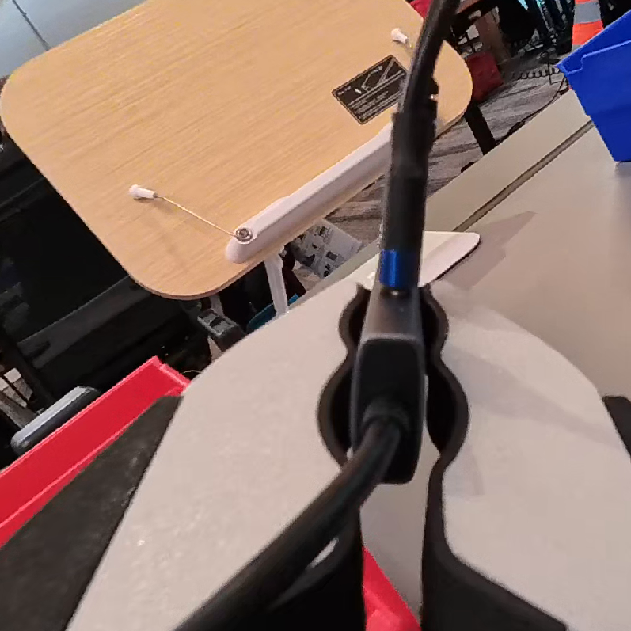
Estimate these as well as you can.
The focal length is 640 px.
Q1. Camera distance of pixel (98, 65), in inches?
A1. Estimated at 21.2 in.

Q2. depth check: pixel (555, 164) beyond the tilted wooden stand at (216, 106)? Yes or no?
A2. yes

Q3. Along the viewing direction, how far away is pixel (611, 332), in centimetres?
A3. Around 34.7 cm.

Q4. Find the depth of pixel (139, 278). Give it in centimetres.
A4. Roughly 48.4 cm from the viewpoint.

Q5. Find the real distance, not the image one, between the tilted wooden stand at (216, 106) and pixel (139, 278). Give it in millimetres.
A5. Around 157 mm, point to point.

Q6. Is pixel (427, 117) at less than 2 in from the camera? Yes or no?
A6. no

